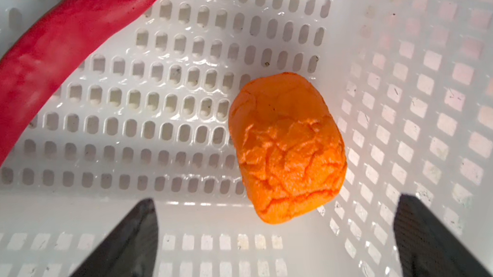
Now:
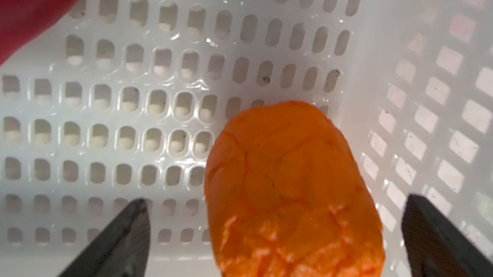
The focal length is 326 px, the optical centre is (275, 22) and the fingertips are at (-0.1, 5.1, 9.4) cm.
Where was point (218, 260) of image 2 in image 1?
[241, 153]
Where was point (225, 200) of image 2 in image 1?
[245, 118]
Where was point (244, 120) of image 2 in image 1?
[254, 82]
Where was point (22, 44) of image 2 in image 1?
[119, 29]
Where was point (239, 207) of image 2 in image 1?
[253, 121]
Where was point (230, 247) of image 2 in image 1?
[248, 142]
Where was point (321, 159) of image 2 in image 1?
[303, 98]
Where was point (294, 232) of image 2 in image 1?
[286, 133]
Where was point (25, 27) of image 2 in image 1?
[124, 19]
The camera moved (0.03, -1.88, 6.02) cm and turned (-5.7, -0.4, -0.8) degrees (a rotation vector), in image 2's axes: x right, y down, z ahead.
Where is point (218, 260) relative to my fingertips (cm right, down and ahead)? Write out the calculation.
Match in image 1: (241, 153)
Lens distortion: small
Without the rotation = (241, 153) rotated by (5.7, 0.4, 0.8) degrees = (243, 116)
Disparity in y = 116 - 260 = -144 px
Pixels from centre = 116 - 22 = 94 px
Depth = (focal length * move down - pixels from centre * move ahead) / disparity = (326 * (-1.88) - 94 * 6.02) / (-144) = (-612.88 - 565.88) / (-144) = -1178.76 / (-144) = 8.2 cm
Right of the camera ≈ -1.4 cm
Down from the camera ≈ 5.6 cm
Offset = (right, down, depth) - fingertips = (-1.4, 5.6, 8.2) - (-0.1, 5.1, 9.4) = (-1.3, 0.5, -1.2) cm
Between the fingers? yes
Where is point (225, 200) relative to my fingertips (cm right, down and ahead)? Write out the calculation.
Match in image 1: (245, 118)
Lens distortion: small
Without the rotation = (245, 118) rotated by (5.7, 0.4, 0.8) degrees = (247, 83)
Disparity in y = 83 - 200 = -117 px
Pixels from centre = 83 - 22 = 61 px
Depth = (focal length * move down - pixels from centre * move ahead) / disparity = (326 * (-1.88) - 61 * 6.02) / (-117) = (-612.88 - 367.22) / (-117) = -980.1 / (-117) = 8.4 cm
Right of the camera ≈ -1.3 cm
Down from the camera ≈ 4.2 cm
Offset = (right, down, depth) - fingertips = (-1.3, 4.2, 8.4) - (-0.1, 5.1, 9.4) = (-1.2, -0.9, -1.0) cm
Between the fingers? maybe
